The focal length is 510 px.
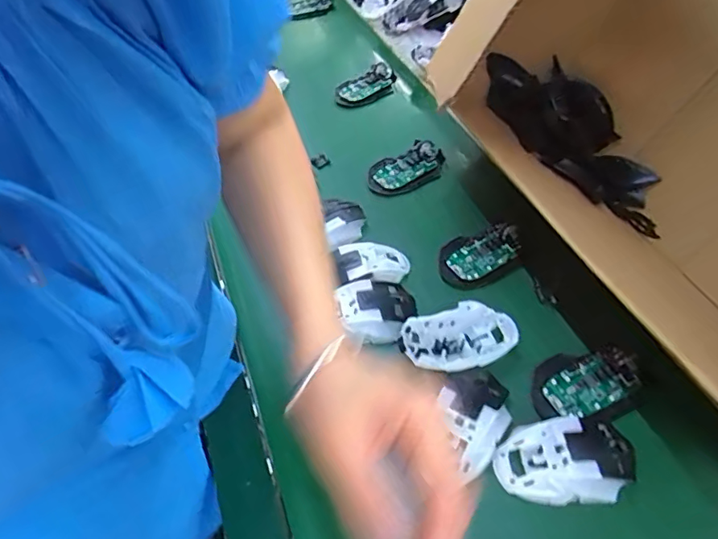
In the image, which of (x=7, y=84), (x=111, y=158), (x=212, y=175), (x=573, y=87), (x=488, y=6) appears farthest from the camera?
(x=573, y=87)

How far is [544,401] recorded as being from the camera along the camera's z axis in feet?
1.578

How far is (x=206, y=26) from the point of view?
22.9cm

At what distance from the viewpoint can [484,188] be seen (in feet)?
2.314

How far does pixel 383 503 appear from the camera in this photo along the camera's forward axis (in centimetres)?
23.4

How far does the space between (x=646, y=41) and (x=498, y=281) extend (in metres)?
0.408

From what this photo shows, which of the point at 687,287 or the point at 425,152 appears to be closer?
the point at 687,287

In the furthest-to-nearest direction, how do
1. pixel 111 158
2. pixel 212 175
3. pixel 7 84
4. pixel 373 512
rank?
pixel 212 175 → pixel 373 512 → pixel 111 158 → pixel 7 84

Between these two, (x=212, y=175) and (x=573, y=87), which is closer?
(x=212, y=175)

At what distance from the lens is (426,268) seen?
607 millimetres

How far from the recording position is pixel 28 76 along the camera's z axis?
0.569 feet

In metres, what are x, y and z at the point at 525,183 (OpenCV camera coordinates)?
(0.167, -0.086, 0.510)

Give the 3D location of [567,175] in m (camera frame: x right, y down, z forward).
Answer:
(0.246, -0.111, 0.600)

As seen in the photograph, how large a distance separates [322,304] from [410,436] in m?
0.103

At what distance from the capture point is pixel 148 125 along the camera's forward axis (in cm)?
22.0

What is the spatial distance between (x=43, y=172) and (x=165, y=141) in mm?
56

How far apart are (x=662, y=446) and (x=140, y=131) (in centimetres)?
48.5

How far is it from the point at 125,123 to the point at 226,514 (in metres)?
0.358

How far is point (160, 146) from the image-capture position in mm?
228

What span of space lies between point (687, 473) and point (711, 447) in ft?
0.120

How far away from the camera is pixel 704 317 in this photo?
53.8 centimetres

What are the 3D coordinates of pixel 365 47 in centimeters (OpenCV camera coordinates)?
(1.1, -42.7, 97.4)
